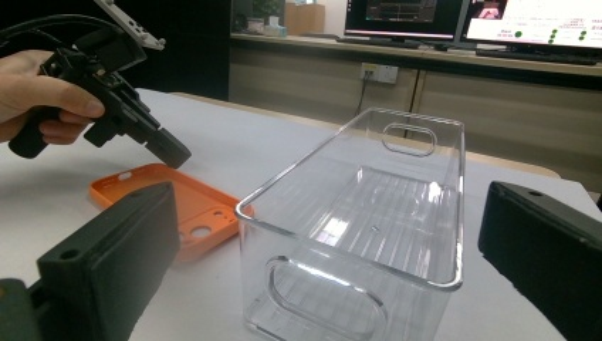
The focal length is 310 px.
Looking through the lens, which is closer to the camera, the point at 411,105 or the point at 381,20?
the point at 411,105

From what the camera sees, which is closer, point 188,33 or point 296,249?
point 296,249

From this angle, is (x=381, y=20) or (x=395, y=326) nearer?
(x=395, y=326)

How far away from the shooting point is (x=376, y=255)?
23.3 cm

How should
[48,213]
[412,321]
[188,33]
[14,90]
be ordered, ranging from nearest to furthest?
[412,321] < [14,90] < [48,213] < [188,33]

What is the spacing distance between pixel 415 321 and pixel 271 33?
6.130 ft

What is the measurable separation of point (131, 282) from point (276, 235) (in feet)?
0.251

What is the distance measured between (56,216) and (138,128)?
0.321 feet

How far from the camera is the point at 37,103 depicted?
0.236 m

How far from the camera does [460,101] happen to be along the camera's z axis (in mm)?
1354

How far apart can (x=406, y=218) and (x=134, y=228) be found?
0.254m

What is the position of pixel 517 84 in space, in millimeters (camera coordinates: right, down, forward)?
(883, -350, 1238)

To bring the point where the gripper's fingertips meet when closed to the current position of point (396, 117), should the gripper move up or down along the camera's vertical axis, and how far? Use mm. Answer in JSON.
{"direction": "up", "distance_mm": 67}

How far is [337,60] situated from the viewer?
4.889ft

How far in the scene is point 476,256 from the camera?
0.237m

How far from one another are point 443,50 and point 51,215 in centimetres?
166.4

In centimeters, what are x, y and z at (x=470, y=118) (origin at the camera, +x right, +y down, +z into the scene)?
(76.2, -23.3, 136.6)

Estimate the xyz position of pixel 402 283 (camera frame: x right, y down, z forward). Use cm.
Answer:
(3.9, 4.2, 11.6)

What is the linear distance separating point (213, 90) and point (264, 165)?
1.237 meters

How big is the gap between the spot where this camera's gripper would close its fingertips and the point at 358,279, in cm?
4.0

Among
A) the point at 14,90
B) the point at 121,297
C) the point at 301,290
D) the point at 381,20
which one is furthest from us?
the point at 381,20

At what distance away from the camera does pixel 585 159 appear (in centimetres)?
125.4

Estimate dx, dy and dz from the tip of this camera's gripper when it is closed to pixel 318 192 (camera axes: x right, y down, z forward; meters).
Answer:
(0.006, 0.009, 0.139)

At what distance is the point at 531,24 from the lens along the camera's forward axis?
137.9cm

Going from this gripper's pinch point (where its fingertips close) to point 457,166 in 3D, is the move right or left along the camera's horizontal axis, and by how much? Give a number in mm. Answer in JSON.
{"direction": "right", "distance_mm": 108}

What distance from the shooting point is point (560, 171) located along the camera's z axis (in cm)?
131.1

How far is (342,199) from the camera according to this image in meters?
0.303
